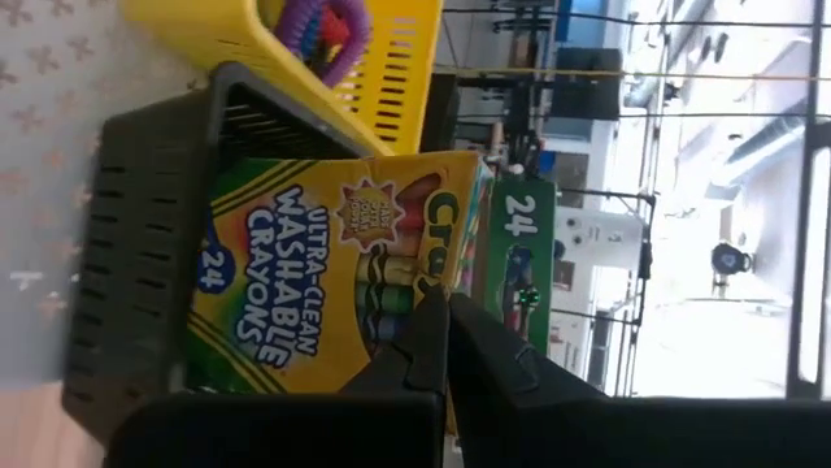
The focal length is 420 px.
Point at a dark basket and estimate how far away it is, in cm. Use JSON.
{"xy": [179, 138], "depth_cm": 10.6}
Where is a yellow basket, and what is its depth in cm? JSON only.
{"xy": [214, 30], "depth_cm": 11.3}
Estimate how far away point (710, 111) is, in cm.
277.7
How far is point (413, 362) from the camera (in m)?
0.068
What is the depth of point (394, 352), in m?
0.072
